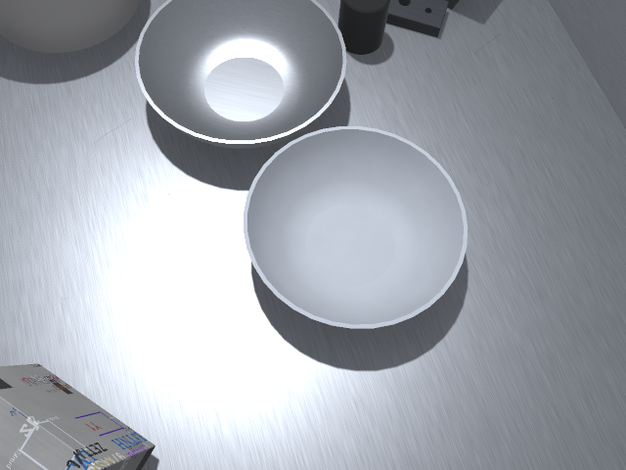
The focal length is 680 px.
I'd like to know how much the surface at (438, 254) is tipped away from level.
50 degrees

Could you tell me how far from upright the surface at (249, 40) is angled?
59 degrees

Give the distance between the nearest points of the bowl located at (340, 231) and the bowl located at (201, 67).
0.2 inches

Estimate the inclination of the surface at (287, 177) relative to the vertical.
37 degrees

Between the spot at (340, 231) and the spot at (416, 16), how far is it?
9.0 inches

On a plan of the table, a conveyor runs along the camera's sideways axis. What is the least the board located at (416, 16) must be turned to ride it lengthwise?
18 degrees

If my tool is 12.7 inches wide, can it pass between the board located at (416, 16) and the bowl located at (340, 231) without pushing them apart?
No

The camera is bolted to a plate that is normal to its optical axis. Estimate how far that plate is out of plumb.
65 degrees

